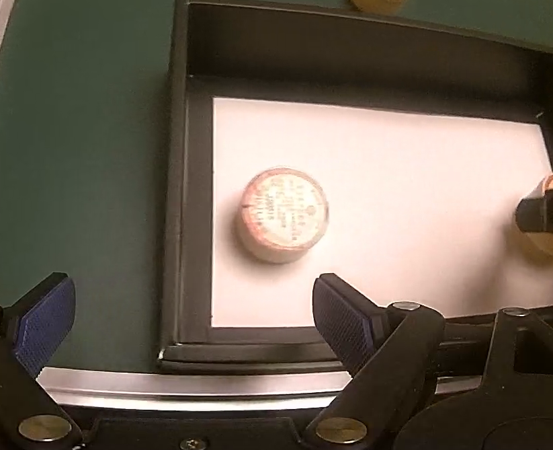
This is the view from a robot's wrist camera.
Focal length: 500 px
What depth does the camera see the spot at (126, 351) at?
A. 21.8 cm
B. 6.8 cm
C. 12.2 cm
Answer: A
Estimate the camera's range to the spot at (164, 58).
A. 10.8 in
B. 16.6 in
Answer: A
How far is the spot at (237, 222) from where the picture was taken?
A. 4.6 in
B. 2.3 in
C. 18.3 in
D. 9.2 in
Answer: D
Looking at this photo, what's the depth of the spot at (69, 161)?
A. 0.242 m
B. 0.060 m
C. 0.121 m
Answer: A
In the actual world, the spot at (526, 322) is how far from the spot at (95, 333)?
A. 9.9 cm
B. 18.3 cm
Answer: B
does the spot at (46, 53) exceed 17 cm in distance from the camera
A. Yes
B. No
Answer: A
